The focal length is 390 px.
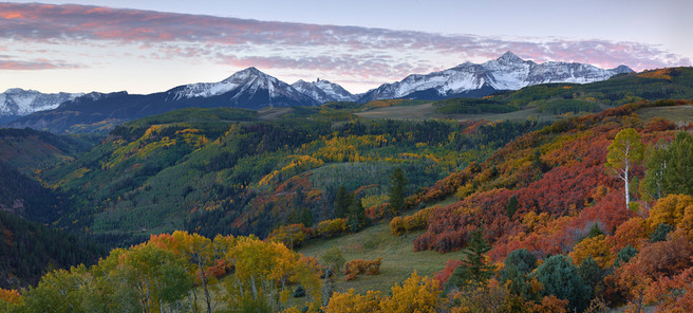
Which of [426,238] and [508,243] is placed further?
[426,238]

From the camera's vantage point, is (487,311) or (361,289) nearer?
(487,311)

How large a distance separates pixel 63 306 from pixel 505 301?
50046 millimetres

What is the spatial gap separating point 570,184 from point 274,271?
47.9m

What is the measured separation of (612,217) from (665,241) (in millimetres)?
13105

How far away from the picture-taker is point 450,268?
43.7 metres

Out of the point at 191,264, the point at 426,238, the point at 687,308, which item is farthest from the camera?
the point at 426,238

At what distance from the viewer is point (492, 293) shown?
26.4 metres

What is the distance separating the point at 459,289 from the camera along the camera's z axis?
34.2 metres

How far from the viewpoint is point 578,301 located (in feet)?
93.0

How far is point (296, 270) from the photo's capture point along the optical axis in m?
49.9

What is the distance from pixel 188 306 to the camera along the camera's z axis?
56344 millimetres

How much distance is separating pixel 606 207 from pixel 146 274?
5772cm

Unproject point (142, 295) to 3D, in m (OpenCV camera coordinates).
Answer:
(-26.85, 18.25, 50.78)

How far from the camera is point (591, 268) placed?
2939cm

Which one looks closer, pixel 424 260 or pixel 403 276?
pixel 403 276

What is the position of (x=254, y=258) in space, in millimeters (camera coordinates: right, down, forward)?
(-11828, 13045, 49469)

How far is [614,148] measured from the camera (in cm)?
4606

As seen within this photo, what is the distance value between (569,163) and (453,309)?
189ft

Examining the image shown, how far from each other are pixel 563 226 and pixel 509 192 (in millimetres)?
22974

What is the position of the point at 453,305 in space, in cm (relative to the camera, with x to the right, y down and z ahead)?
(834, 1155, 3008)

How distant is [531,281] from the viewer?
95.0 ft

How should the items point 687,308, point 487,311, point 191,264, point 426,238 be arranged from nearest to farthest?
point 687,308, point 487,311, point 191,264, point 426,238
